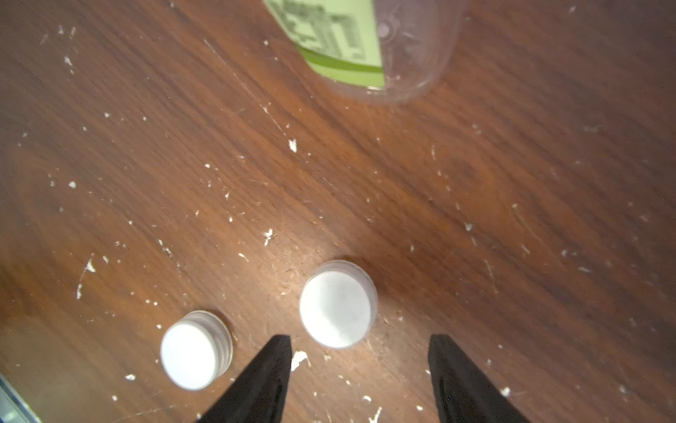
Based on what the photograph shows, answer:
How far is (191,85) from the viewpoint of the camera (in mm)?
142

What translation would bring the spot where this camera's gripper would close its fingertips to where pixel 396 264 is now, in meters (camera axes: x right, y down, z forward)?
(0.024, -0.025, 0.031)

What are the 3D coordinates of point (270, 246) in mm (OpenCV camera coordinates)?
(-46, 18, 138)

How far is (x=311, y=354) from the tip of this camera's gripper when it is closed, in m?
0.054

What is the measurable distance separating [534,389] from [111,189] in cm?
27.1

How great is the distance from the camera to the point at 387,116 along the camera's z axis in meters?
0.123

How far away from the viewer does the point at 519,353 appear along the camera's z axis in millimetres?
117

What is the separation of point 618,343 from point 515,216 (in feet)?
0.233

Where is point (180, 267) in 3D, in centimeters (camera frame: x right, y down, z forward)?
(-10.7, 3.2, 15.0)

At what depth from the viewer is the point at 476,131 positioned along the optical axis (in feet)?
0.380

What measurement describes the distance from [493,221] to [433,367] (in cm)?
6.9

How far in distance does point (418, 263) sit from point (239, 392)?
91 mm

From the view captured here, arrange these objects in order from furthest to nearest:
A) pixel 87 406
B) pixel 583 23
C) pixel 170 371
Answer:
1. pixel 87 406
2. pixel 170 371
3. pixel 583 23

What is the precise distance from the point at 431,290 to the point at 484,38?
0.388 feet

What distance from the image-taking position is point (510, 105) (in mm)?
113

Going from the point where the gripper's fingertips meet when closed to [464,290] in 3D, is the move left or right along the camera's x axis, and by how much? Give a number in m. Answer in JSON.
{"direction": "right", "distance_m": 0.057}

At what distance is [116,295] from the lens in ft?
0.527

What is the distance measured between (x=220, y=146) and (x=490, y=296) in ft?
0.548

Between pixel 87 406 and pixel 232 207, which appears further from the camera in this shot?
pixel 87 406

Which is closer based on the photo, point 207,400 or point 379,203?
point 379,203

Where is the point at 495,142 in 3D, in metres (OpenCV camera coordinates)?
(0.070, -0.032, 0.115)

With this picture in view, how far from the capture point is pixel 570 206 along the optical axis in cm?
11.0

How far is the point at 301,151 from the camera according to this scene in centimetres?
13.2

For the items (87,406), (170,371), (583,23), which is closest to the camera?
(583,23)

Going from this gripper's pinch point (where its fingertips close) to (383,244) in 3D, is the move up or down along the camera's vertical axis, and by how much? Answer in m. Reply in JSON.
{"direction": "up", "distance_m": 0.035}

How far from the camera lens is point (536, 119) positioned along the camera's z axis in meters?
0.111

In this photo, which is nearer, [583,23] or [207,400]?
[583,23]
